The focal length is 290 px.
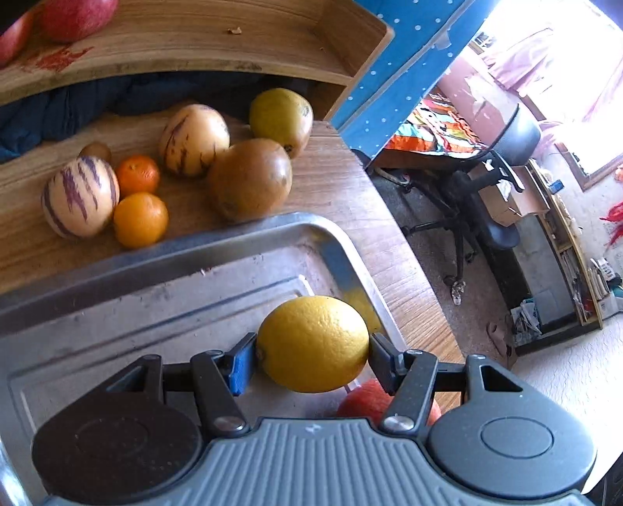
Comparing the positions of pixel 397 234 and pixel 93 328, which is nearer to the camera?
pixel 93 328

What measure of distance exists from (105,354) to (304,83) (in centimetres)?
29.4

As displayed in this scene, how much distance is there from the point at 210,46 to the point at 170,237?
0.16 metres

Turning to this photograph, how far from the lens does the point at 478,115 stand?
1788 millimetres

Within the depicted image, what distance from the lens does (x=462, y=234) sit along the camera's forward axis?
59.91 inches

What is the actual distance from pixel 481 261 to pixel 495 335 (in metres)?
0.56

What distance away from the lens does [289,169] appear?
0.19m

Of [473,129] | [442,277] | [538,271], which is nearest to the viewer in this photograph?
[442,277]

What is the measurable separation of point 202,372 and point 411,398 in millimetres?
64

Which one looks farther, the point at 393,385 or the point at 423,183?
the point at 423,183

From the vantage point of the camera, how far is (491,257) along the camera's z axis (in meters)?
1.89

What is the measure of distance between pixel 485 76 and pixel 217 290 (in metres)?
2.53

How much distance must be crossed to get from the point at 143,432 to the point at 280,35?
0.33 meters

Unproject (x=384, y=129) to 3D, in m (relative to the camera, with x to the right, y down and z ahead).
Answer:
(0.121, -0.237, 0.436)

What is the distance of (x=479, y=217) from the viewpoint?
118.6 cm

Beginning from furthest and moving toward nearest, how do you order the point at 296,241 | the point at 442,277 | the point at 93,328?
1. the point at 442,277
2. the point at 296,241
3. the point at 93,328

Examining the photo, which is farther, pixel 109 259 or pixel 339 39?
pixel 339 39

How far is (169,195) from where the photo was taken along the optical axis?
0.18m

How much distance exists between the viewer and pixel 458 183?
125.0 centimetres

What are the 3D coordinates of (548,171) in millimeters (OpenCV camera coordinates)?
(1640, -686, 1421)

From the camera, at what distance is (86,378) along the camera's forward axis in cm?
11.3

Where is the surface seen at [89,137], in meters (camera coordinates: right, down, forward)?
(-0.183, -0.108, 0.163)

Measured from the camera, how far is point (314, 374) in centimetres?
12.7
